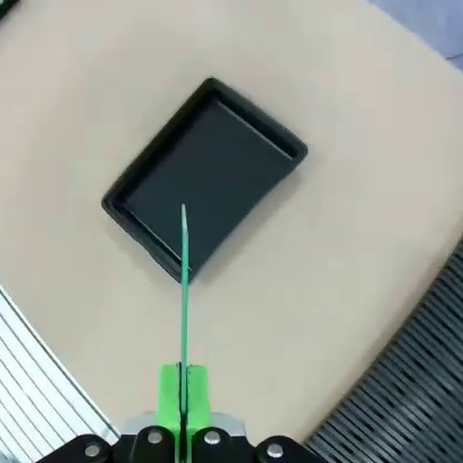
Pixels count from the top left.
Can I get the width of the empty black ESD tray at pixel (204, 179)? Width-wise, the empty black ESD tray at pixel (204, 179) comes in at 5.1 in.
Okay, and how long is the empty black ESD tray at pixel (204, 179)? The longest side of the empty black ESD tray at pixel (204, 179) is approximately 7.5 in.
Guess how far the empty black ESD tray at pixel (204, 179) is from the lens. Seen from the camera, the empty black ESD tray at pixel (204, 179) lies at a depth of 17.3 in.
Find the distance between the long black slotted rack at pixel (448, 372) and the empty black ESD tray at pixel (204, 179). The distance of the long black slotted rack at pixel (448, 372) from the empty black ESD tray at pixel (204, 179) is about 13.3 in.
